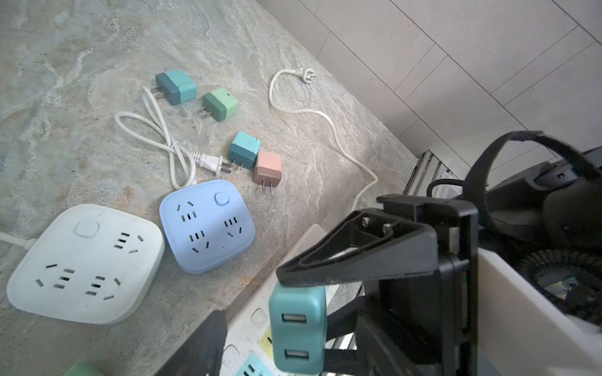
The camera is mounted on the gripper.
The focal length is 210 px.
Q1. How far would my fingertips travel in a straight line to get to the blue cube socket seen at (174, 82)?
1) 370 millimeters
2) 645 millimeters
3) 213 millimeters
4) 122 millimeters
A1. 1)

Q2. How far would my fingertips travel in a straight line to get to the teal plug seen at (298, 304)?
A2. 9 millimeters

Q3. How far would my fingertips travel in a straight line to get to the white power strip seen at (84, 273)?
1) 318 millimeters
2) 146 millimeters
3) 216 millimeters
4) 470 millimeters
A3. 3)

